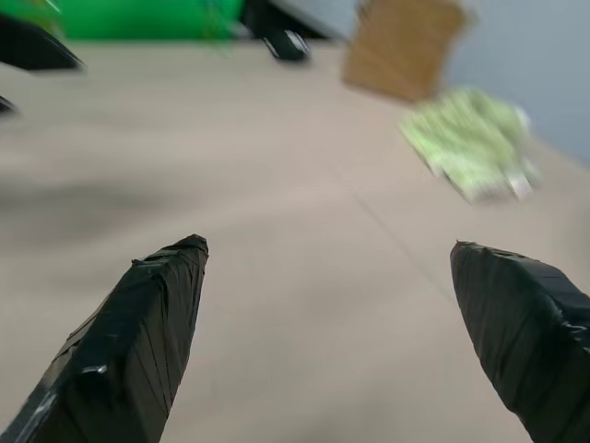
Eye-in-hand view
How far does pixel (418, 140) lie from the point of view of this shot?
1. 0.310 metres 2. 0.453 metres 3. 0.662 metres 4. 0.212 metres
2
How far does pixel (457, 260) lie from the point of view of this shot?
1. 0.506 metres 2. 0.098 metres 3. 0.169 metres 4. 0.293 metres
2
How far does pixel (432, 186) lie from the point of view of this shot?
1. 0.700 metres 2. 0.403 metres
2
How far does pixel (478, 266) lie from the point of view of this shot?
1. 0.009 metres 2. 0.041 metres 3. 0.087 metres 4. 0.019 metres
3
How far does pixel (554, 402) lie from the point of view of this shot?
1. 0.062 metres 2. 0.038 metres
1
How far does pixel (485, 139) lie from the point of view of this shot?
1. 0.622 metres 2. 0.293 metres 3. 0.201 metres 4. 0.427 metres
4
